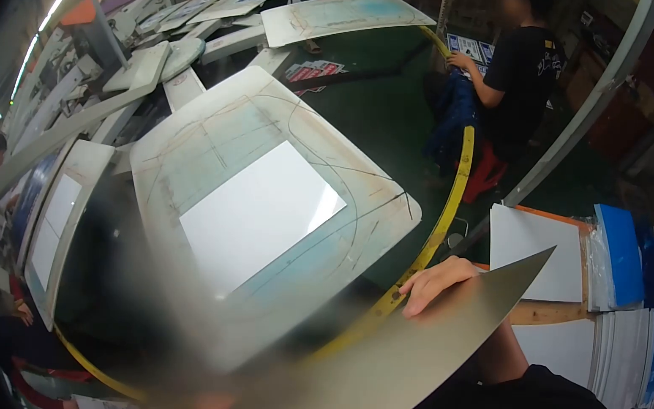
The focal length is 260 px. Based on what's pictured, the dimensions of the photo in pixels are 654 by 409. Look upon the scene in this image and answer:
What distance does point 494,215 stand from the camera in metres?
0.613

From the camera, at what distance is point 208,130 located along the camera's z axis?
29.05 inches

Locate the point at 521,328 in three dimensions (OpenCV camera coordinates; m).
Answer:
(0.460, 0.306, 0.441)

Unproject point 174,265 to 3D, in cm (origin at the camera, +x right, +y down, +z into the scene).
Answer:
(-35.2, 13.9, 50.9)

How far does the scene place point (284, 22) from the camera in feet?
3.589

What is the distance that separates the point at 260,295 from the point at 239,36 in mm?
1257

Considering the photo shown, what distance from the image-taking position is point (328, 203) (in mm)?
577

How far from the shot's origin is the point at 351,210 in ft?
1.825

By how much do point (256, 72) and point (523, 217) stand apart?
3.332ft

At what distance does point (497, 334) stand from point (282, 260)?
0.417 meters

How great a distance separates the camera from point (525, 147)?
1.262m

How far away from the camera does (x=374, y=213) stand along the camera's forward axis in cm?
54.8

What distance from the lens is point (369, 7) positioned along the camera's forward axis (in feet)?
3.597

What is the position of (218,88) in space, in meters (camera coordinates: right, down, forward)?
(-0.420, -0.430, 0.852)

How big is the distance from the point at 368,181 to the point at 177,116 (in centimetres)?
75.8

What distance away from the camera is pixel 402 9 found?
1080 mm

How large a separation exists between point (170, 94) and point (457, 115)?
1.261m
